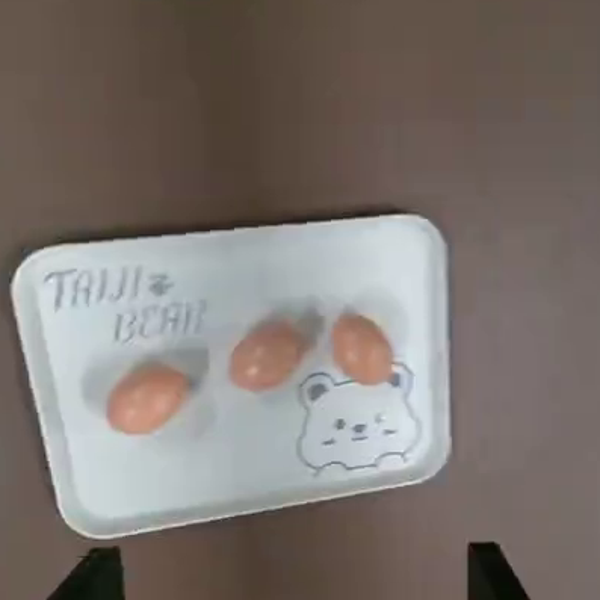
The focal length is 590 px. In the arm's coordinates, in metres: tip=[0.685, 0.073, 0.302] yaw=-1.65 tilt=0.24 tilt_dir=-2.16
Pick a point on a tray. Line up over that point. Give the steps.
Tray: at (76, 478)
Going straight down, the gripper lands at: (241, 328)
Error right in the picture ≈ -0.128 m
Error up in the picture ≈ -0.107 m
Picture right, in the arm's axes = (cos(yaw), sin(yaw)) = (cos(-1.65), sin(-1.65)) = (-0.079, -0.997)
Picture up, in the arm's axes = (-sin(yaw), cos(yaw)) = (0.997, -0.079)
Move = error right × picture right + error up × picture up = -0.128 × (-0.079, -0.997) + (-0.107) × (0.997, -0.079) = (-0.097, 0.136) m
Target = tip + move = (0.685, 0.073) + (-0.097, 0.136) = (0.588, 0.209) m
Distance to move = √((-0.097)² + 0.136²) = 0.167 m
Already lined up (within 0.02 m)? 0.167 ≥ 0.02, so no
